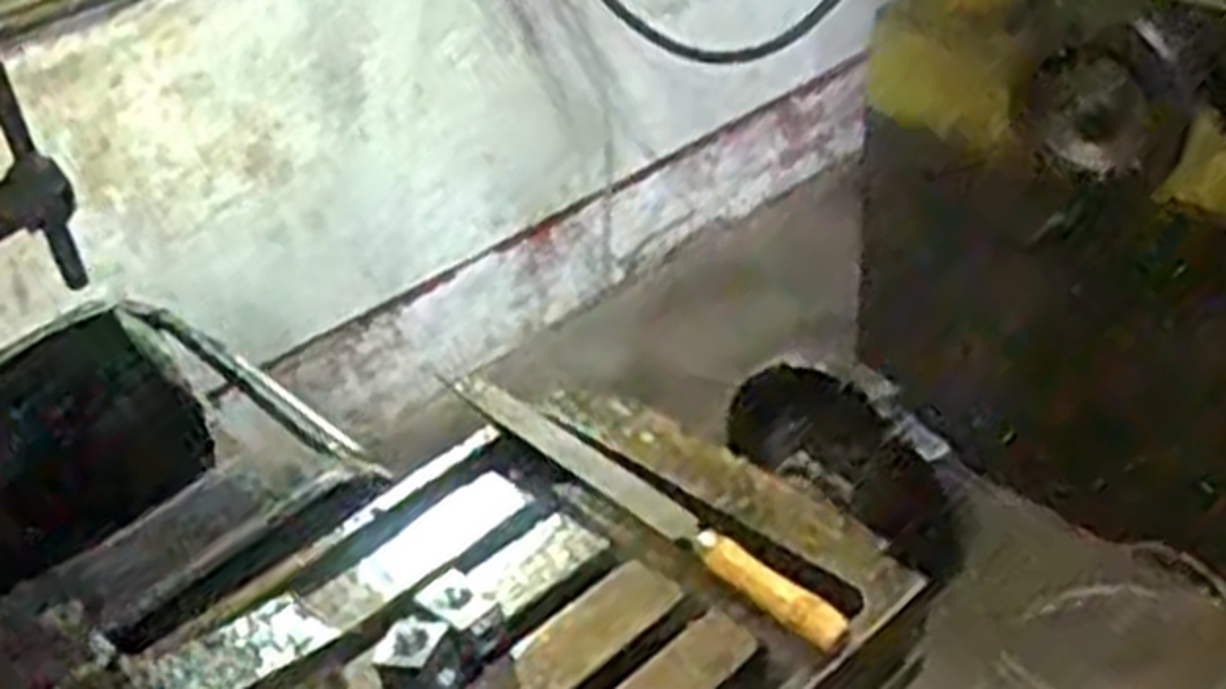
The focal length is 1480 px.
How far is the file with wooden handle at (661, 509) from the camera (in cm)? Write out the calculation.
Edge pixels: (450, 379), (845, 641)
Real size ≈ 22.8 cm
Size in pixels = sqrt((845 - 450)^2 + (641 - 379)^2) = 474 px
Distance = focal length * real size / size in pixels = 1480 * 22.8 / 474 = 71.2 cm
